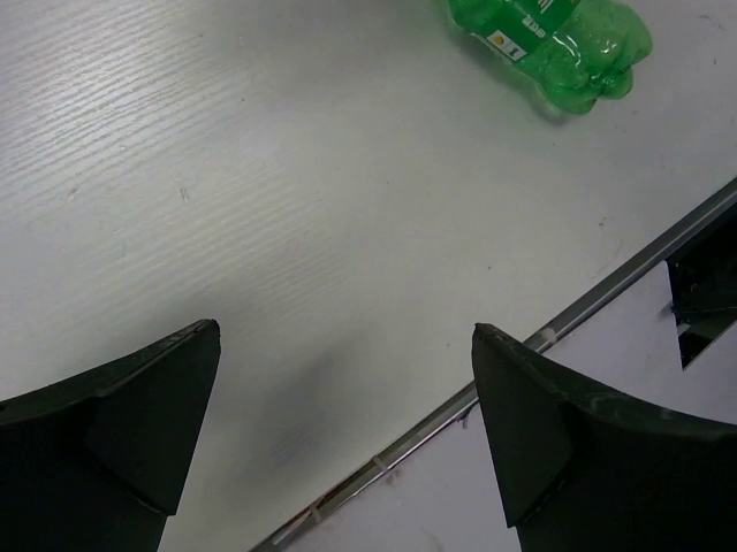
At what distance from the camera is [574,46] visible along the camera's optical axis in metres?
0.25

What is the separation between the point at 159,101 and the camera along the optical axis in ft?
0.72

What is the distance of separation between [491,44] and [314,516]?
309mm

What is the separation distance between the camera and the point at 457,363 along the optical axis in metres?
0.32

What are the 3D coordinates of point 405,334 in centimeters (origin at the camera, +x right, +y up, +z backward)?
(3.0, -3.5, -29.6)

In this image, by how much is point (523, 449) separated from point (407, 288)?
191 mm

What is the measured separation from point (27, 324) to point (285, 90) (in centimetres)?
17.3

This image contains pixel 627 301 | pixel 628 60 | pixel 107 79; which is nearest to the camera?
pixel 107 79

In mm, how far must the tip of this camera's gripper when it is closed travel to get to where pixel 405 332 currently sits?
151

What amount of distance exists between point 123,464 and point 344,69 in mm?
227

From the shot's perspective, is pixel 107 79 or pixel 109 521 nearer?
pixel 109 521

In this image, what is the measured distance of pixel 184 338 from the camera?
124 millimetres

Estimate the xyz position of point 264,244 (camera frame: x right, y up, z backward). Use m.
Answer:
(-0.053, 0.020, -0.250)

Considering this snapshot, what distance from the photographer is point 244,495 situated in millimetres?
270

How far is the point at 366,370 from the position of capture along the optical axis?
11.39 inches

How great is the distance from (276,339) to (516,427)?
0.583 ft

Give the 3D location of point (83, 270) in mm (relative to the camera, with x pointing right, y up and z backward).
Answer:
(-134, 5, -218)

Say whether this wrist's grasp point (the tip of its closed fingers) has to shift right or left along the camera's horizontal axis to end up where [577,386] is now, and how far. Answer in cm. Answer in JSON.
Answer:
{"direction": "right", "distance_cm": 4.9}

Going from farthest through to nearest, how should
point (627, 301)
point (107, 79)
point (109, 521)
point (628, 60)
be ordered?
1. point (627, 301)
2. point (628, 60)
3. point (107, 79)
4. point (109, 521)

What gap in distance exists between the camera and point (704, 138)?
0.38 m

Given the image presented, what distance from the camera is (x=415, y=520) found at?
320 mm

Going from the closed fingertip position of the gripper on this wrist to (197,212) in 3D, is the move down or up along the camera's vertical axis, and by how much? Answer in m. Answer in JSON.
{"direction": "up", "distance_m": 0.052}

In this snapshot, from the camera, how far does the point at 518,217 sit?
316mm

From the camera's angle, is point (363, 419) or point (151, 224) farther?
point (363, 419)

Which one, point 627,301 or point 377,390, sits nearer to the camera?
point 377,390

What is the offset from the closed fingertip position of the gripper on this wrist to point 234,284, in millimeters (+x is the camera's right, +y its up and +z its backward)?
(-63, 14, -98)

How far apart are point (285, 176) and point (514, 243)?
16.8cm
